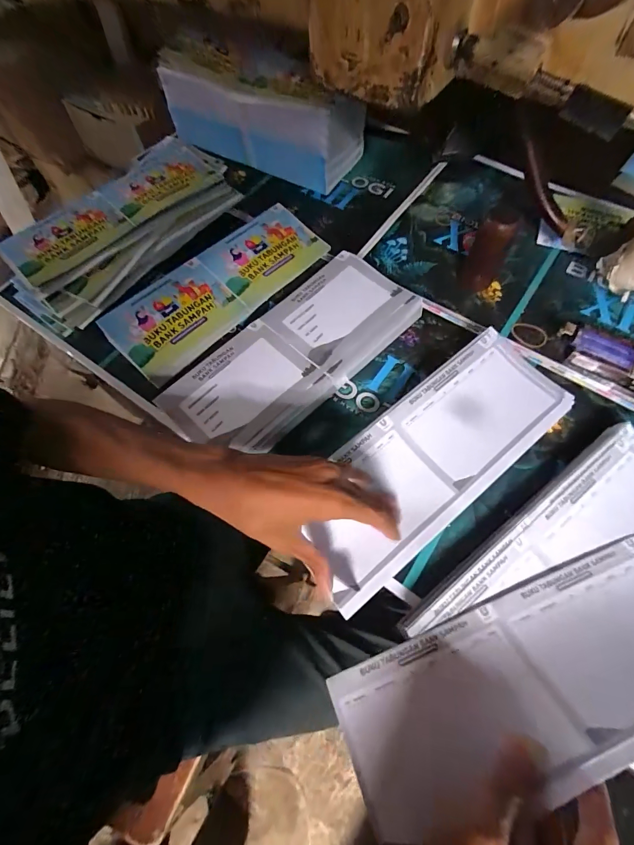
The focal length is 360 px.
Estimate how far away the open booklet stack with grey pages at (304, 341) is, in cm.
42.0
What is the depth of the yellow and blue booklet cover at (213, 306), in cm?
48.1
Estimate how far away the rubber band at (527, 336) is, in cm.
45.4
